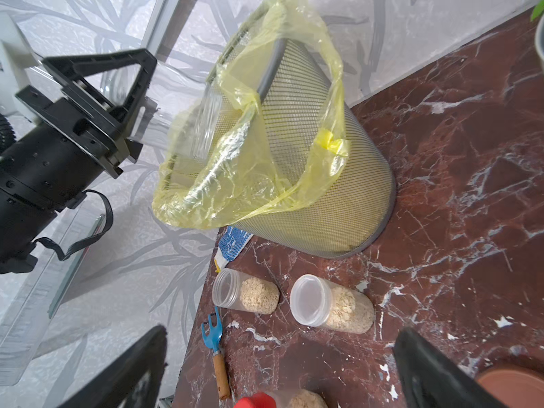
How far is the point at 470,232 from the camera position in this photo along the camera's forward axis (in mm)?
274

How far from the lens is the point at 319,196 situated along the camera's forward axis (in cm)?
23.4

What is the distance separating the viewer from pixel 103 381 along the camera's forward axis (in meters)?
0.07

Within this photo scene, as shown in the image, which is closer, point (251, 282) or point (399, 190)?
point (399, 190)

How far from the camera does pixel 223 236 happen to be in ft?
2.43

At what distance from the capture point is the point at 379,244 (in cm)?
35.6

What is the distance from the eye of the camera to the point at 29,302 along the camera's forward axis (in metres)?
0.53

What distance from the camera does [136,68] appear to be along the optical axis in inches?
8.45

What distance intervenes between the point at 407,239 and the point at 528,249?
0.393 ft

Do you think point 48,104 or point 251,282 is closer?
point 48,104

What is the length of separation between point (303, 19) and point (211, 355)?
653mm

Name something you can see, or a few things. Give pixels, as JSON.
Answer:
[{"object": "mesh bin", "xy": [331, 198]}]

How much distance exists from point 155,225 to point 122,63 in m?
0.64

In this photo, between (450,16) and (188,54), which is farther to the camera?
(188,54)

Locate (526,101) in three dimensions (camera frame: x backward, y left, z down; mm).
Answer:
(-279, -320, -120)

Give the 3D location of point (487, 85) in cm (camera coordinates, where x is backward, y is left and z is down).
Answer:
(-31.9, -30.8, -15.8)

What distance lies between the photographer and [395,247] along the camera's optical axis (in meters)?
0.34

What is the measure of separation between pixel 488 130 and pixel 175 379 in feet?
3.11
